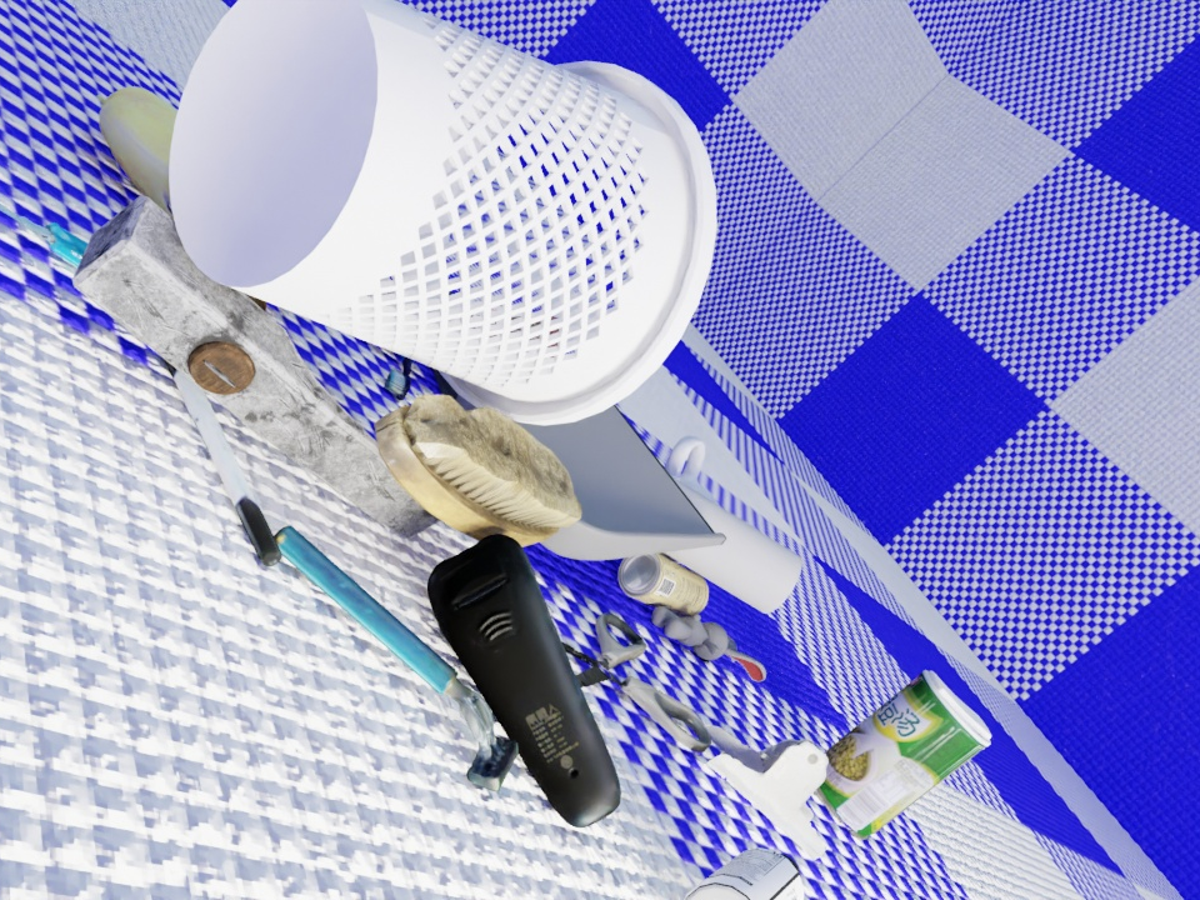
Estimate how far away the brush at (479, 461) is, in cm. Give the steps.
Edge pixels: (398, 408), (554, 534)
True span across the view ≈ 10.5 cm
Apparent span = √((554 − 398)² + (534 − 408)²) = 201 px
Focal length ≈ 1150 px
Distance = focal length × true span / apparent span = 1150 × 10.5 / 201 = 60.1 cm
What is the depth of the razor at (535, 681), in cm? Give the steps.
Edge pixels: (464, 550), (583, 826)
True span across the view ≈ 14.4 cm
Apparent span = √((583 − 464)² + (826 − 550)²) = 301 px
Distance = focal length × true span / apparent span = 1150 × 14.4 / 301 = 55.0 cm
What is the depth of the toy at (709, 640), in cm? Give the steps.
Edge pixels: (656, 606), (766, 679)
True span across the view ≈ 10.0 cm
Apparent span = √((766 − 656)² + (679 − 606)²) = 132 px
Distance = focal length × true span / apparent span = 1150 × 10.0 / 132 = 87.1 cm
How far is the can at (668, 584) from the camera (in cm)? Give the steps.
Edge pixels: (618, 569), (709, 596)
True span across the view ≈ 7.2 cm
Apparent span = √((709 − 618)² + (596 − 569)²) = 95 px
Distance = focal length × true span / apparent span = 1150 × 7.2 / 95 = 87.2 cm
